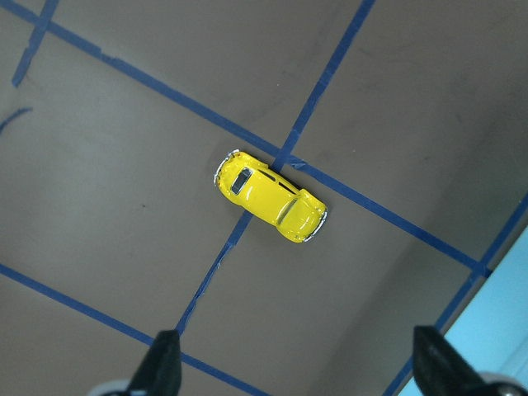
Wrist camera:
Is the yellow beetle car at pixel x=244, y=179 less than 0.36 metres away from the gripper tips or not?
yes
